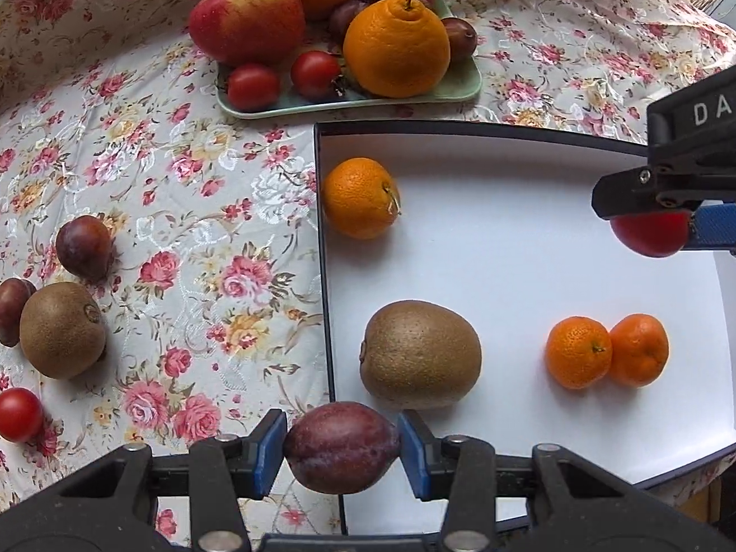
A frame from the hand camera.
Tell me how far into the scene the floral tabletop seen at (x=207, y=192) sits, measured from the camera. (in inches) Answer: 9.3 in
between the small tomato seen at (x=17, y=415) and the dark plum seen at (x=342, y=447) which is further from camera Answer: the small tomato
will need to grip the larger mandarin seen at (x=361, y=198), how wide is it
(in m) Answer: 0.038 m
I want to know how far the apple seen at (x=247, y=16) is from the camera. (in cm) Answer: 19.5 cm
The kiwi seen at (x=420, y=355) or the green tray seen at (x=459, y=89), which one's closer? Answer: the kiwi
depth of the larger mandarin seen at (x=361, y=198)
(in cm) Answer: 19.7 cm
